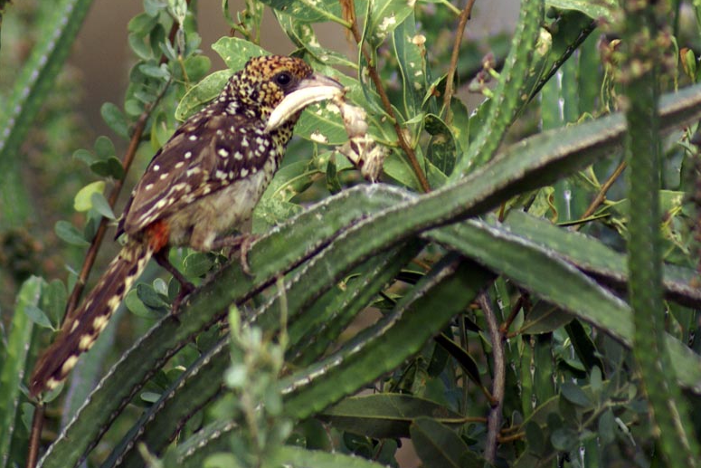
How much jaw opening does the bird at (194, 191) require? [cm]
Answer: 4.3 cm or so.
